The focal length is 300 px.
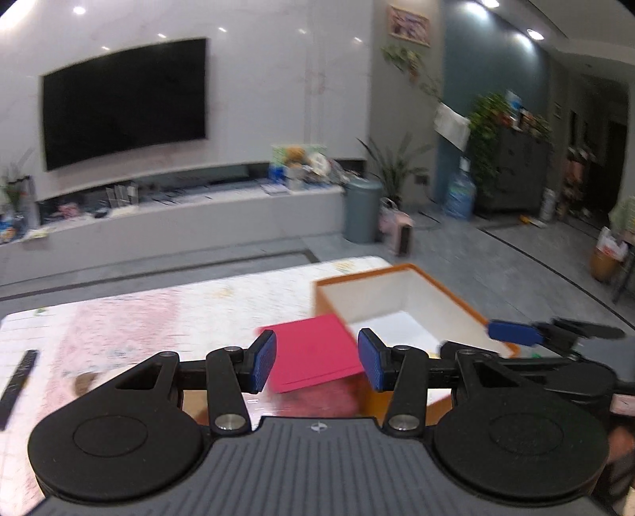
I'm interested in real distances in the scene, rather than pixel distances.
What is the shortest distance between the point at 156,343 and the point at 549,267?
7.592 feet

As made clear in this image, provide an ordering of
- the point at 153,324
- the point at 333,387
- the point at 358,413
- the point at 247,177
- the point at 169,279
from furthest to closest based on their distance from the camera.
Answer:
the point at 247,177 → the point at 169,279 → the point at 153,324 → the point at 358,413 → the point at 333,387

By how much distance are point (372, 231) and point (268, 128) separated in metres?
0.964

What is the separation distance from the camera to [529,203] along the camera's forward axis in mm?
2649

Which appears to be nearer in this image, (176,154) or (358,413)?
(358,413)

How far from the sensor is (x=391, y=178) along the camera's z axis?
2.132m

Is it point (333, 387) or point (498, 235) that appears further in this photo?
point (498, 235)

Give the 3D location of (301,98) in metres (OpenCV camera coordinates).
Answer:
(-0.111, -1.127, 1.761)

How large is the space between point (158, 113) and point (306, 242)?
49.01 inches

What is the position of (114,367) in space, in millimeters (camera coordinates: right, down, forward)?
(-360, 178, 410)

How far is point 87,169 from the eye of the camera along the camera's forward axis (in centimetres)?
140.4

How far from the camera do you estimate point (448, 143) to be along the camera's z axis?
2318 mm

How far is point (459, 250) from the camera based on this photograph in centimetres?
188.1

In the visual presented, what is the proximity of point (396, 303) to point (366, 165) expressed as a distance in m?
1.810

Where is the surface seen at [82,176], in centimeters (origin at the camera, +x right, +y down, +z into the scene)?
(-153.1, -58.7, 140.5)

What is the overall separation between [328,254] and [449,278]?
2.368 ft

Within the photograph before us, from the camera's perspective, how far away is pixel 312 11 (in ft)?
4.787

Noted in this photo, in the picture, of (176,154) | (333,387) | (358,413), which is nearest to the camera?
(333,387)

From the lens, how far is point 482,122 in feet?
7.057

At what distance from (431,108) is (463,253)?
1.285 m

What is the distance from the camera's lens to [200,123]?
1.526 metres

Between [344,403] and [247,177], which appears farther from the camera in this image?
[247,177]

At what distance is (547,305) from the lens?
127.3 cm
